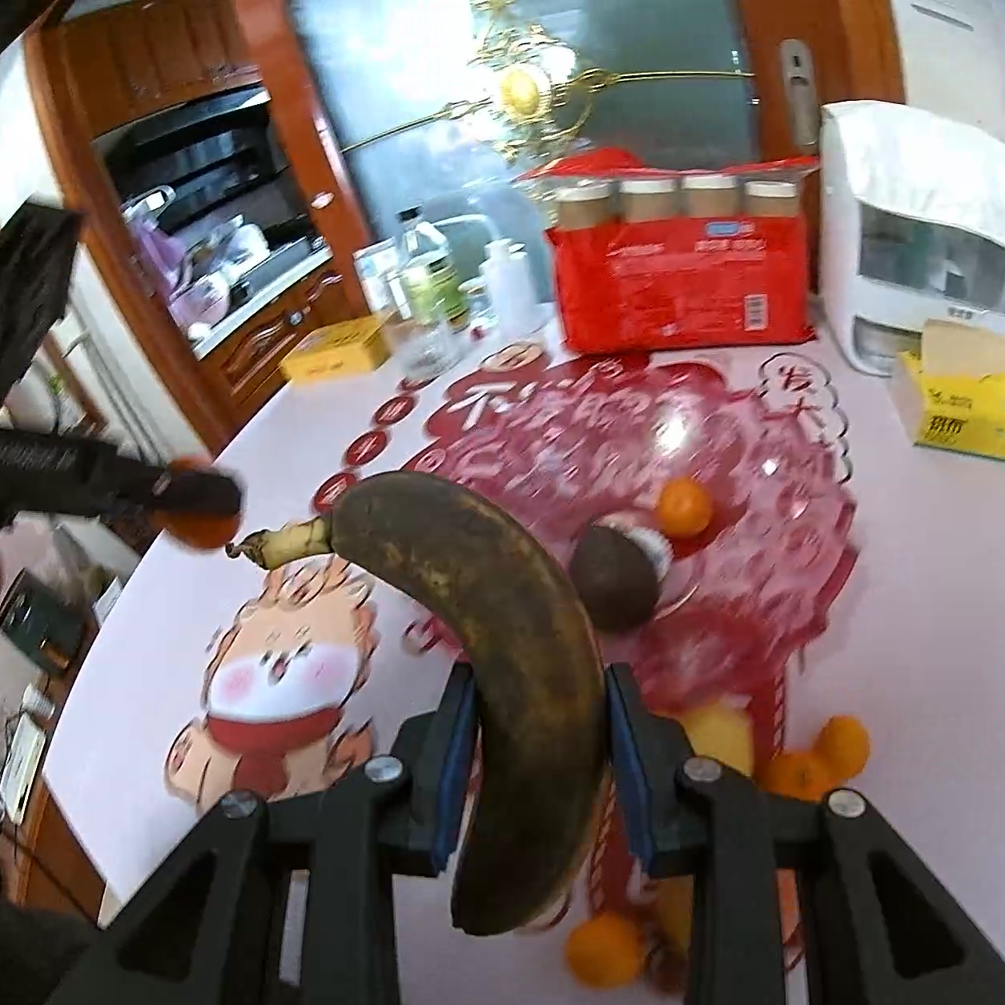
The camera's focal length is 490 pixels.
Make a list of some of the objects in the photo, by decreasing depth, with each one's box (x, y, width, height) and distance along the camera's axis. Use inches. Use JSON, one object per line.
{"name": "yellow cardboard box", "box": [280, 315, 108, 69], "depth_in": 24.2}
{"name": "clear plastic bottle", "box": [396, 207, 73, 125], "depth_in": 23.0}
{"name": "clear drinking glass", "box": [383, 305, 83, 75], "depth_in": 22.6}
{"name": "red plastic package", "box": [525, 150, 292, 203], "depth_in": 17.3}
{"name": "small orange fruit", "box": [655, 477, 59, 63], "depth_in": 12.5}
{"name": "dark round fruit", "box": [569, 525, 91, 108], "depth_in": 10.8}
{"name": "small orange fruit", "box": [814, 715, 56, 66], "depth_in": 8.0}
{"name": "small orange fruit", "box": [758, 751, 76, 51], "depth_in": 7.6}
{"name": "small orange fruit", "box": [565, 912, 81, 77], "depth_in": 6.5}
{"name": "small orange fruit", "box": [148, 456, 94, 95], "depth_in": 6.4}

